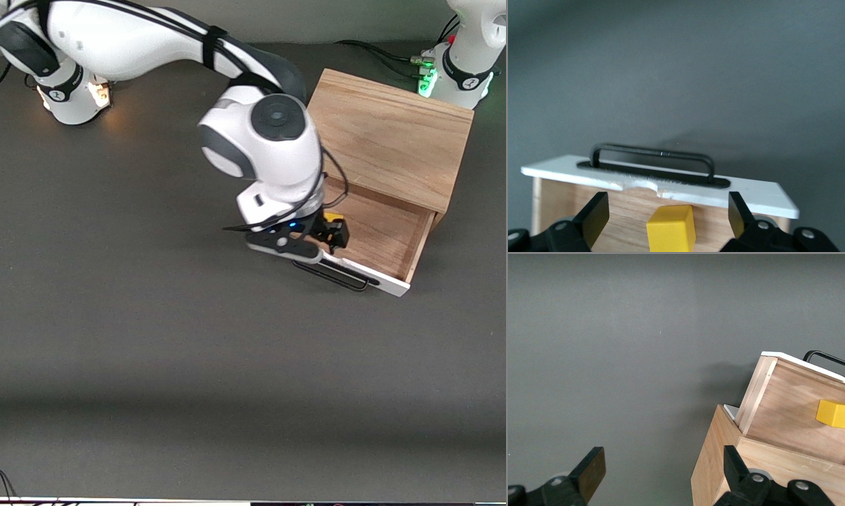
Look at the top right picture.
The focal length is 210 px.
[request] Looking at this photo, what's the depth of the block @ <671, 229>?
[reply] 23.9 centimetres
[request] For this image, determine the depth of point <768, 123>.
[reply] 35.8 centimetres
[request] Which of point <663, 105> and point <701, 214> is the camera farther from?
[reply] point <663, 105>
